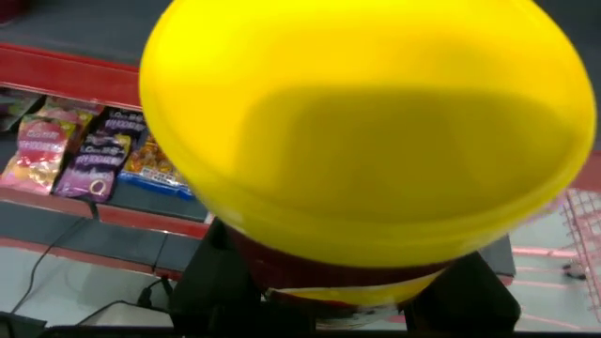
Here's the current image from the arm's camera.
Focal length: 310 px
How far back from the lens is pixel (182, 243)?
983 mm
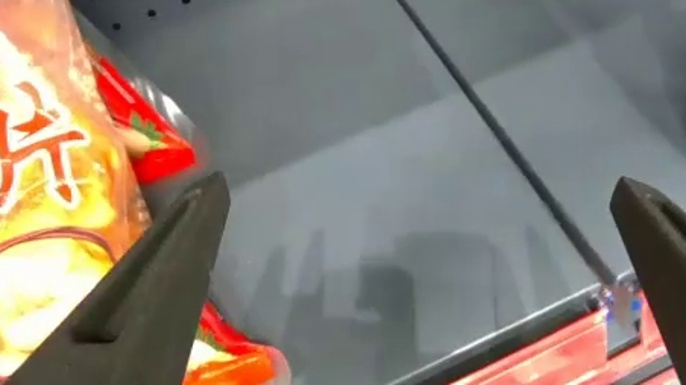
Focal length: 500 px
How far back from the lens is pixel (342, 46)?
326 mm
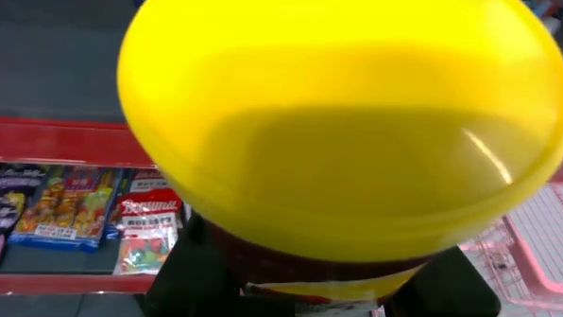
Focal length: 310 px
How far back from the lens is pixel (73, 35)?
344 mm
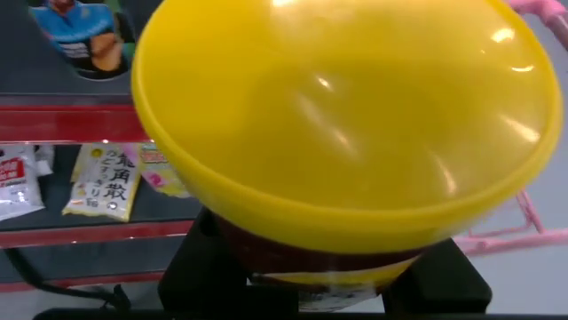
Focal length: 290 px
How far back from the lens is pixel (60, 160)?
659 mm
